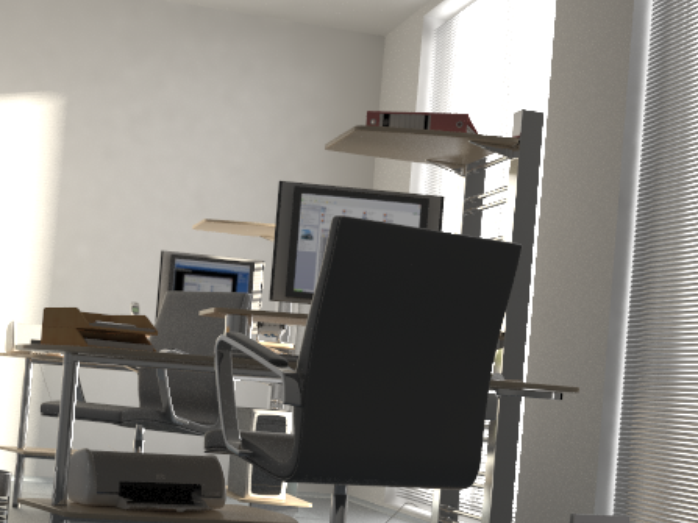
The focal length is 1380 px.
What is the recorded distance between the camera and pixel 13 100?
8419mm

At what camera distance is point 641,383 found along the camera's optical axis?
5241 mm

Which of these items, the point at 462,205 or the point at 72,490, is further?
the point at 462,205

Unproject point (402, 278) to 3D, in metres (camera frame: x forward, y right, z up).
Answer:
(3.11, 0.12, -0.04)

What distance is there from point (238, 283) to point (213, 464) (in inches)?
115

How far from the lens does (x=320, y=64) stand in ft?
29.3

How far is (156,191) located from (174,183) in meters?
0.12

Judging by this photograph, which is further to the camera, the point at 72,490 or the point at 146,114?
the point at 146,114

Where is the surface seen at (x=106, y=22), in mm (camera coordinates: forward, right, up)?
(8603, -1462, 1439)

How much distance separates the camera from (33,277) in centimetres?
838

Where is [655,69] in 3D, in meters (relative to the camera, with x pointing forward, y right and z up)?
(5.46, 1.20, 0.75)

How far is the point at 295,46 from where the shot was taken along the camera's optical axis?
8.91 meters

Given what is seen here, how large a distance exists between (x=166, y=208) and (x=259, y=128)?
0.78 meters

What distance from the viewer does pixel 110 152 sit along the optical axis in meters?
8.55

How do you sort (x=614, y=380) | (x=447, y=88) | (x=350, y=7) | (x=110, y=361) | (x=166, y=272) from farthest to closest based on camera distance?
1. (x=350, y=7)
2. (x=447, y=88)
3. (x=166, y=272)
4. (x=614, y=380)
5. (x=110, y=361)

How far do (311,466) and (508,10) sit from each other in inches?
179

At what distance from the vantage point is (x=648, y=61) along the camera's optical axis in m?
5.54

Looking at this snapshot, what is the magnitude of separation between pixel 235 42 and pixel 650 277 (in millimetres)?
4234

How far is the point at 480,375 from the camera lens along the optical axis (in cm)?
327

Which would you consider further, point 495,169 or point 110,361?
point 495,169

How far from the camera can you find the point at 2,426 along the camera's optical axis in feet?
27.1

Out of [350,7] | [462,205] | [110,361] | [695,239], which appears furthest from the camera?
[350,7]

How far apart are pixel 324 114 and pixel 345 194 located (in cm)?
464
